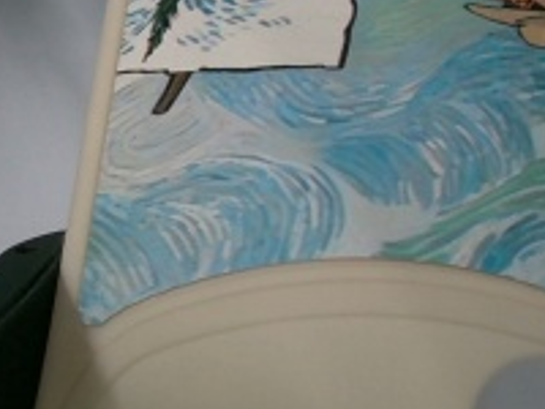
Question: Quick one: depth of the phone case near (355, 298)?
Answer: 6.7 centimetres

Question: So how far away from us is point (58, 306) in this picture?
Answer: 7.2 centimetres

Question: Is distance camera to point (284, 110) smaller than 3.6 centimetres?
Answer: No

